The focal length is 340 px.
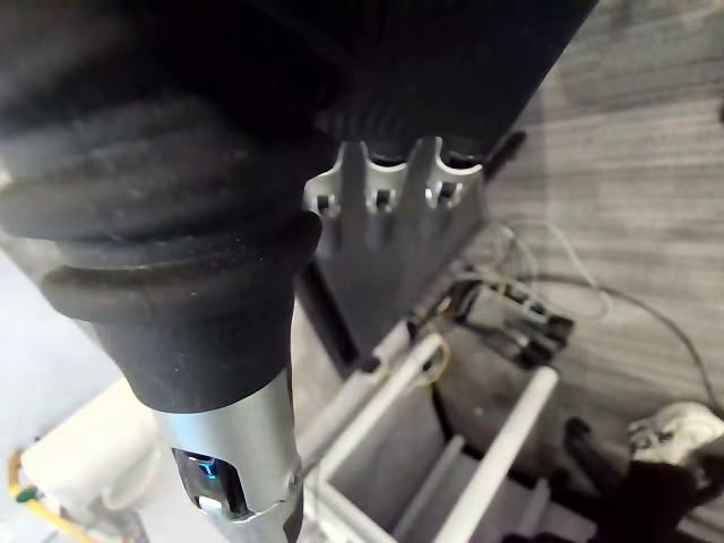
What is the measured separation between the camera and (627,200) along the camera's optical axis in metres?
0.619

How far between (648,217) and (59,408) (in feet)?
3.668

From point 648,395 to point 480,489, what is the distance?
1.608ft

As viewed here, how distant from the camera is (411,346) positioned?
1.301 meters

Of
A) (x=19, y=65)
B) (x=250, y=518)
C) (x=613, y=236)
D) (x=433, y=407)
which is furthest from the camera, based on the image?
(x=433, y=407)

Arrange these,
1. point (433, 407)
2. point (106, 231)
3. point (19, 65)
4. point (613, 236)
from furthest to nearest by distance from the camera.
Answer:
point (433, 407) → point (613, 236) → point (106, 231) → point (19, 65)

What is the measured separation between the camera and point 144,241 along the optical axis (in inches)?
3.69

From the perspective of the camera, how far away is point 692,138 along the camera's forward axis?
505 mm

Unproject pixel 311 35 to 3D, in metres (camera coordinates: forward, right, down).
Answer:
(0.064, -0.008, -0.047)

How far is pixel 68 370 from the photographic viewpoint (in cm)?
60.1

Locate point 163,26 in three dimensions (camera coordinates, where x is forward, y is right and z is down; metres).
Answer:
(0.066, -0.038, -0.051)

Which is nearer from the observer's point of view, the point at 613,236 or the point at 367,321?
the point at 367,321

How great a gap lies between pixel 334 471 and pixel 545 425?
0.743 meters

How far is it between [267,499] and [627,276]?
2.750 feet

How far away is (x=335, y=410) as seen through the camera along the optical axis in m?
1.098

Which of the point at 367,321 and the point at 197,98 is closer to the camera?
the point at 197,98

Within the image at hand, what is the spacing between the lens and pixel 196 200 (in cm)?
9.0

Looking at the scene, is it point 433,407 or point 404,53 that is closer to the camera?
point 404,53

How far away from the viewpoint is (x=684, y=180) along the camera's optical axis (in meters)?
0.546

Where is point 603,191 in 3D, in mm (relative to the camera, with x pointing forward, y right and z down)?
(635, 468, -176)

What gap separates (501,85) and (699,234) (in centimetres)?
73.4

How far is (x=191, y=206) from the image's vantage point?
0.090 metres

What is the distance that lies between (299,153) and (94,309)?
0.239 ft
